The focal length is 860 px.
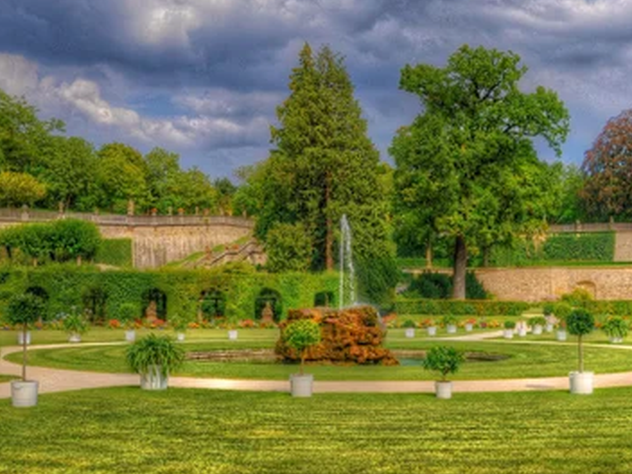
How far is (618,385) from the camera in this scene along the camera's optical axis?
1788 centimetres

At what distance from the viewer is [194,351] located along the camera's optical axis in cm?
2799

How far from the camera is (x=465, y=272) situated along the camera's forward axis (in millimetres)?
54368

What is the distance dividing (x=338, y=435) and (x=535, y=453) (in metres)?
2.78

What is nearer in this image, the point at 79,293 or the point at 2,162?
the point at 79,293

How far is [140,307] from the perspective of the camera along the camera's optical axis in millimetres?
43233

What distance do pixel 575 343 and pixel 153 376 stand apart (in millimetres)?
17956

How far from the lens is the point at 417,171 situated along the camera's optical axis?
4858 cm

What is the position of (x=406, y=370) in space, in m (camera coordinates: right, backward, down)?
(2.33, -22.08, 3.43)

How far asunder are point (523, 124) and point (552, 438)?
38053 mm

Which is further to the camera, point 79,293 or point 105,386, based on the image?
point 79,293

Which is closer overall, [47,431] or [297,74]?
[47,431]

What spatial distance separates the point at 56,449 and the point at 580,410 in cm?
835

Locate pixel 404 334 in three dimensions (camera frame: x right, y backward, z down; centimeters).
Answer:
(376, -3620, 412)

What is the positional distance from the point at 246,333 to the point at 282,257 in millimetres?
12164

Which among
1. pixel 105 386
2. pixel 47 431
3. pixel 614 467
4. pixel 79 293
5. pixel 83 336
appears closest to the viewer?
pixel 614 467

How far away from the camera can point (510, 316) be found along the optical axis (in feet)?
153

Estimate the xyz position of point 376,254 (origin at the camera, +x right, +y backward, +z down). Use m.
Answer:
(3.51, -49.95, 0.99)

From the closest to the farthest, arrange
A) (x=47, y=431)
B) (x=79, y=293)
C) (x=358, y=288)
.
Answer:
1. (x=47, y=431)
2. (x=79, y=293)
3. (x=358, y=288)

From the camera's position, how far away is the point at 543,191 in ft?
157

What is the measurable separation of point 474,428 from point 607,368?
10113mm

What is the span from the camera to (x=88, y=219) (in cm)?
6956

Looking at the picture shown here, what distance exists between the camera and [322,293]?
46618 millimetres
